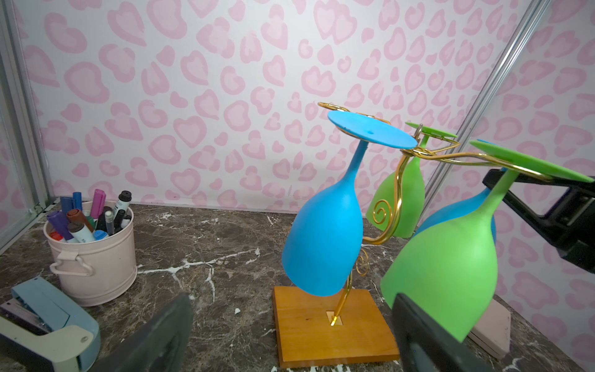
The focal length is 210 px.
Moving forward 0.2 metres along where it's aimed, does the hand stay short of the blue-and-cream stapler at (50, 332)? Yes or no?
No
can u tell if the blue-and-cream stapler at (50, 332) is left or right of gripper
From the hand's current position, the blue-and-cream stapler at (50, 332) is to the left.
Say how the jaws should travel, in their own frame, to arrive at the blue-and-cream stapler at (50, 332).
Using the gripper's own axes, the move from the fingertips to the blue-and-cream stapler at (50, 332) is 0.277 metres to the left, 0.164 metres down and 0.087 metres forward.
